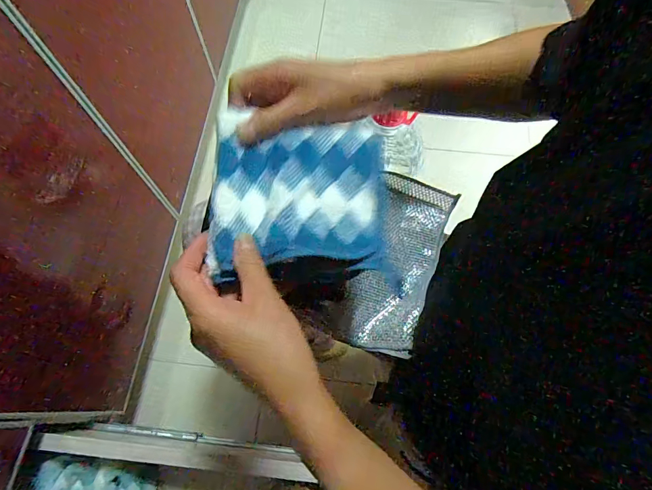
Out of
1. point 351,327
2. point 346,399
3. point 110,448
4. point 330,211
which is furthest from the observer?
point 110,448

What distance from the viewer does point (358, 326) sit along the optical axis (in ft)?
1.378

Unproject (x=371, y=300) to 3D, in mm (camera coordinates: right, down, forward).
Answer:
(51, 63, 431)

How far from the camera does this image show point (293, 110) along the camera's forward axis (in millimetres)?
319

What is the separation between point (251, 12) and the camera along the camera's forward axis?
0.437 metres

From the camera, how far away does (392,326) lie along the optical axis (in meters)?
0.413

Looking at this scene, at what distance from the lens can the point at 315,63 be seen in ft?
1.048

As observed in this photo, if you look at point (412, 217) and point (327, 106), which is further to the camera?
point (412, 217)

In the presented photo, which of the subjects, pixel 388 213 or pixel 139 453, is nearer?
pixel 388 213

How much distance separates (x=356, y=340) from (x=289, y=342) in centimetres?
16.4

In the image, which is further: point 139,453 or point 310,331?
point 139,453

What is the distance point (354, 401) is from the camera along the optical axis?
0.376 meters

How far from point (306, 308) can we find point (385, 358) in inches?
3.94

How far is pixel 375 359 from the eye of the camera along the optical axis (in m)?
0.398

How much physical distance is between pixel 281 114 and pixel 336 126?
0.048 meters

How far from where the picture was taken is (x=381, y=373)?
0.389 metres

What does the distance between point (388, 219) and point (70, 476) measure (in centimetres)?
56.0

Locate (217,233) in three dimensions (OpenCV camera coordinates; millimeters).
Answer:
(-81, -8, 287)

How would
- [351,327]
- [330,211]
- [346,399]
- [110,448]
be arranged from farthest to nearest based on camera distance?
[110,448] > [351,327] > [346,399] > [330,211]

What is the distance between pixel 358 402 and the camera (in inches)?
14.72

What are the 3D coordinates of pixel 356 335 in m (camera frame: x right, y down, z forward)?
(0.033, 0.098, 0.415)

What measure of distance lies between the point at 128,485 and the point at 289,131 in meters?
0.543

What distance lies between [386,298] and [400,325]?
3.5 centimetres
